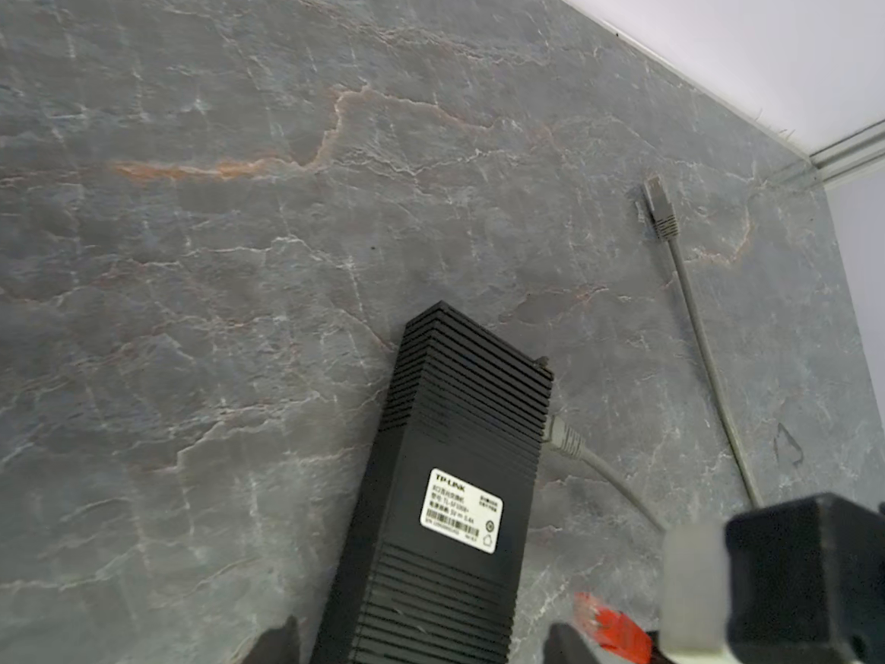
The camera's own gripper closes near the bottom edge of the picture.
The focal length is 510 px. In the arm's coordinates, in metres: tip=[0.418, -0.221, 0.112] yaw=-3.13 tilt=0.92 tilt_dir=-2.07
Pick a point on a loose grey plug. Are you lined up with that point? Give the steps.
Loose grey plug: at (661, 208)
Where the gripper would land if it went straight down: (250, 609)
Offset right in the picture ~ 0.258 m
Offset up in the picture ~ 0.222 m
Picture right, in the arm's axes = (cos(yaw), sin(yaw)) = (cos(-3.13), sin(-3.13)) = (-1.000, -0.012)
Picture up, in the arm's axes = (-sin(yaw), cos(yaw)) = (0.012, -1.000)
Move = offset right * picture right + offset up * picture up = 0.258 * (-1.000, -0.012) + 0.222 * (0.012, -1.000) = (-0.255, -0.225) m
Goal = tip + move = (0.418, -0.221) + (-0.255, -0.225) = (0.163, -0.446) m
Distance to move = sqrt((-0.255)**2 + (-0.225)**2) = 0.340 m
Lined up (within 0.02 m)? 0.340 >= 0.02, so no
